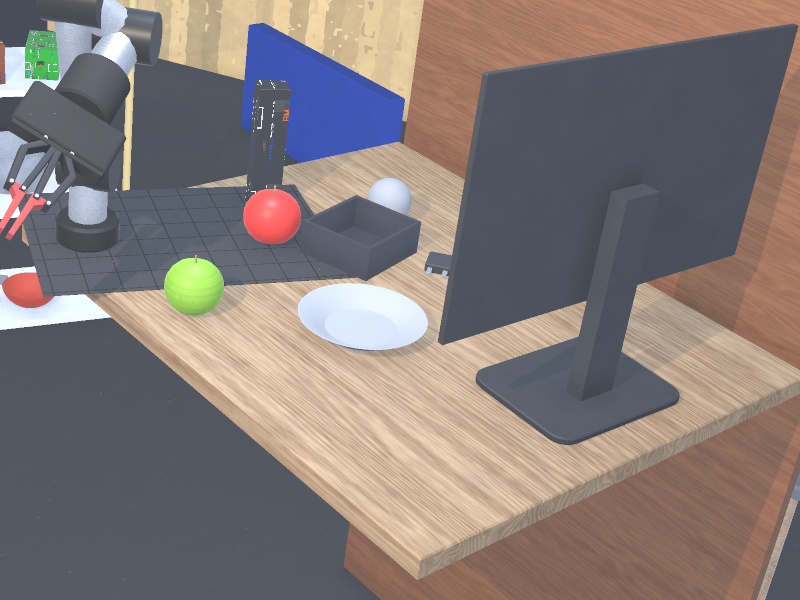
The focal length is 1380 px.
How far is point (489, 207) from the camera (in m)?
1.436
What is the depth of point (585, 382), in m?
1.656
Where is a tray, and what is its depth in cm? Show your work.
Location: (363, 229)
Edge pixels: (311, 217), (407, 257)
Size in the image = sqrt((407 - 311)^2 + (257 - 217)^2) = 104 px
Physical size: about 14.6 cm
Depth = focal length * physical size / size in the image = 1380 * 14.6 / 104 = 193.7 cm
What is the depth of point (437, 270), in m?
1.927
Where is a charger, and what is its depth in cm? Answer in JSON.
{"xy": [438, 264], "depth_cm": 192.7}
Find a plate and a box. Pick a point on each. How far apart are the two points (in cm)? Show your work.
Plate: pixel (362, 316), depth: about 179.2 cm
Box: pixel (268, 136), depth: about 197.4 cm
Gap in the image plane: about 29.1 cm
Depth gap = 197.4 - 179.2 = 18.2 cm
Distance = sqrt(gap in the image plane^2 + depth gap^2) = sqrt(29.1^2 + 18.2^2) = 34.3 cm
